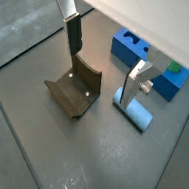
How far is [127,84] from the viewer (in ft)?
0.387

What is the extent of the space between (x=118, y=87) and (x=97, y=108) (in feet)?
0.285

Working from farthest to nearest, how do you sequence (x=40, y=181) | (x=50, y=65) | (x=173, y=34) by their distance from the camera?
(x=50, y=65) > (x=40, y=181) > (x=173, y=34)

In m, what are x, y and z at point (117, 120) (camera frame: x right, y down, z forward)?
(0.068, 0.053, 0.309)

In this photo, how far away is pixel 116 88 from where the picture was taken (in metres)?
0.355

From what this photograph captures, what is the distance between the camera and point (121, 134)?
29.2cm

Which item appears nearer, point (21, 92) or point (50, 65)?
point (21, 92)

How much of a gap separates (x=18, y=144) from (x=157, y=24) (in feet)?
1.090

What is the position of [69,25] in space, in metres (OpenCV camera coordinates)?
(-0.028, -0.063, 0.140)

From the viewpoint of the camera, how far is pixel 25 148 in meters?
0.276

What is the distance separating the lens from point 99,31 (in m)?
0.480

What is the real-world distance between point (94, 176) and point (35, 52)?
371 mm

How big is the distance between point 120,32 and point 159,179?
33.4 centimetres

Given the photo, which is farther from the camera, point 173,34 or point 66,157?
point 66,157

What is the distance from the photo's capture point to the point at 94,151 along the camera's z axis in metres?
0.275

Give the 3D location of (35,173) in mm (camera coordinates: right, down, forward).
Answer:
(-127, 132, 254)

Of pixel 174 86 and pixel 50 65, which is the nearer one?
pixel 174 86

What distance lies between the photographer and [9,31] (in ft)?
1.292

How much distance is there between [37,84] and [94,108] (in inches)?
7.33

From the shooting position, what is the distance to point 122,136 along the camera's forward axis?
0.291 meters

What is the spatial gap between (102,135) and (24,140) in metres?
0.196

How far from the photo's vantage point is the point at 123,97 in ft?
0.430

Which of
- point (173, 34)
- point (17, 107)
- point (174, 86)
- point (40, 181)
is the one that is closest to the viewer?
point (173, 34)
